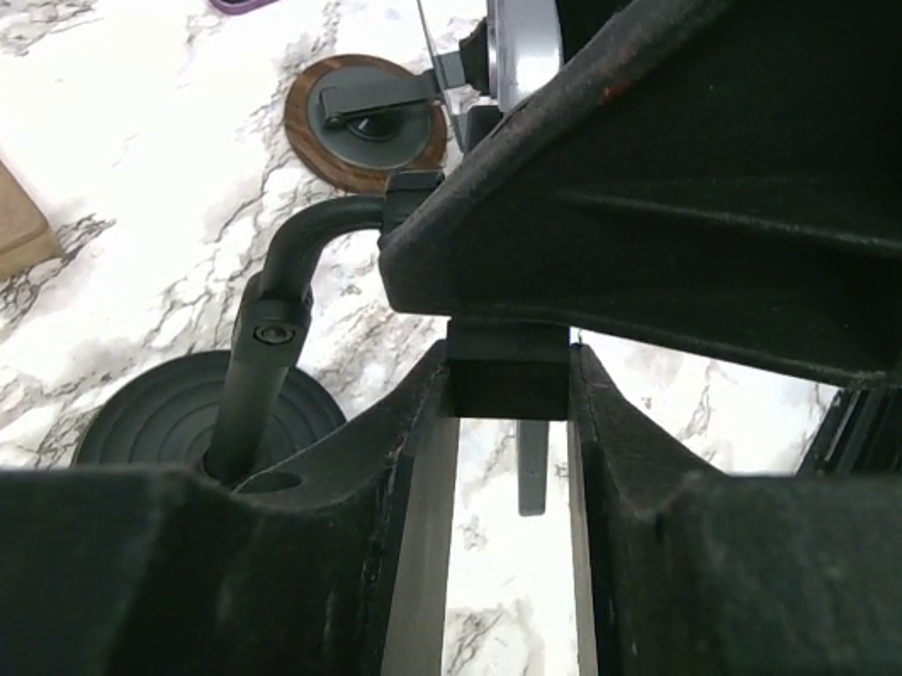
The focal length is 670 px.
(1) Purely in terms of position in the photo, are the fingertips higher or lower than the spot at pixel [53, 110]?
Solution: Lower
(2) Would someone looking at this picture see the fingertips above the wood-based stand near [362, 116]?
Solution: No
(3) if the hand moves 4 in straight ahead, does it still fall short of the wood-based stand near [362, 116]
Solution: Yes
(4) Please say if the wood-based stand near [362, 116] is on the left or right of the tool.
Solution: left
